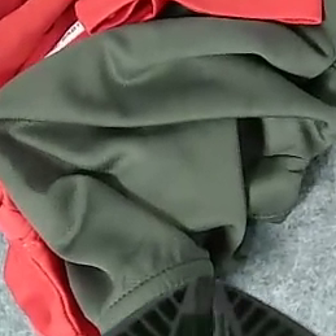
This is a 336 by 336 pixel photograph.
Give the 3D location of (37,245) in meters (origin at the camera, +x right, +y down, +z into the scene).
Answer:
(-0.055, 0.033, 0.255)

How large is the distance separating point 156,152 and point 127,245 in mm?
38

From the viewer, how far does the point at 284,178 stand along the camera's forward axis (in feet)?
0.737

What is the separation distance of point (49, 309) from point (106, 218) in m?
0.070

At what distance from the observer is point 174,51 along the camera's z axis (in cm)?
22.7

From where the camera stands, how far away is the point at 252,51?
0.728ft

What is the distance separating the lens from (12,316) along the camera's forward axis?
34.2 cm

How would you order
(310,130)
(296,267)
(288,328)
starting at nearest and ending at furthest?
1. (288,328)
2. (310,130)
3. (296,267)

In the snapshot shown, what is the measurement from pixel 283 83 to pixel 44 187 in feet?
0.335

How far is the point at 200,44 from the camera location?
225 millimetres

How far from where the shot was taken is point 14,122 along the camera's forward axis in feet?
0.788

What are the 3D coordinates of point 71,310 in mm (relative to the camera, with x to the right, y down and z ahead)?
(-43, 64, 268)

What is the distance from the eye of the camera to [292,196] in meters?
0.226

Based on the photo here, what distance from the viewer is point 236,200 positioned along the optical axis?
224mm

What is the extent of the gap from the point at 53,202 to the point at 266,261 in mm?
97

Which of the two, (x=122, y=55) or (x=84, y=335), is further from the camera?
(x=84, y=335)

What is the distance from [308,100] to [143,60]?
0.065 meters

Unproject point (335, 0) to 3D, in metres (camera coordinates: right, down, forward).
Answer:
(0.065, -0.065, 0.226)

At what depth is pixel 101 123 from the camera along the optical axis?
23.1 centimetres

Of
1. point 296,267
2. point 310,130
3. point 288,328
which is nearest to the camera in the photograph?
point 288,328

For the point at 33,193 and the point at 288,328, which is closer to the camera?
the point at 288,328

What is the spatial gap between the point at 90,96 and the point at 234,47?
0.191ft

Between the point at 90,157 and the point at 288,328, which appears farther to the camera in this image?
the point at 90,157
